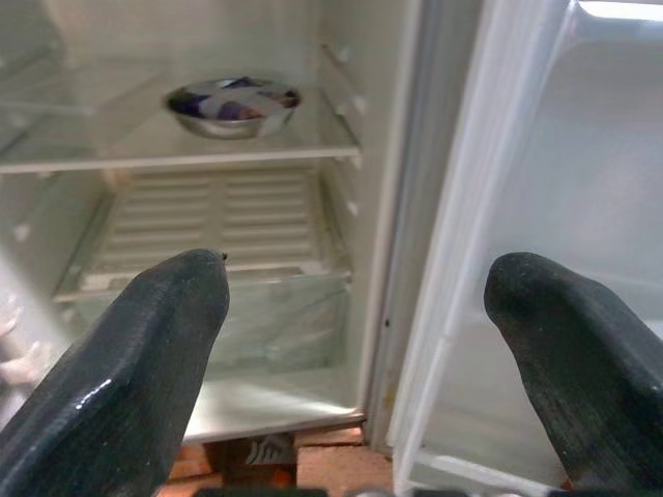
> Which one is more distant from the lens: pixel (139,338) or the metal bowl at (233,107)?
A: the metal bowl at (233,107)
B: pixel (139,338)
A: the metal bowl at (233,107)
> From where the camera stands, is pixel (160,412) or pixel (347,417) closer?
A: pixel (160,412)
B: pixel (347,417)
A: pixel (160,412)
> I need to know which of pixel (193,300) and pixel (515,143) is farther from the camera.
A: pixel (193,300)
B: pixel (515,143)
B: pixel (515,143)
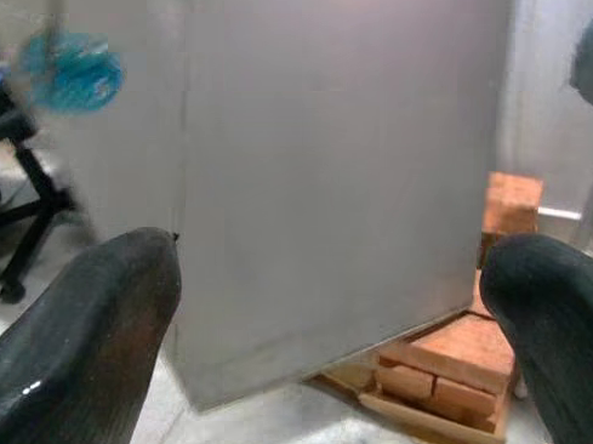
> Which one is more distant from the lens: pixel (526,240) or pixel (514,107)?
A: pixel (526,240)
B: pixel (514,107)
B: pixel (514,107)
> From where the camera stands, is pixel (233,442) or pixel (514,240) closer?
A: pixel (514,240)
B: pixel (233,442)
A: pixel (514,240)
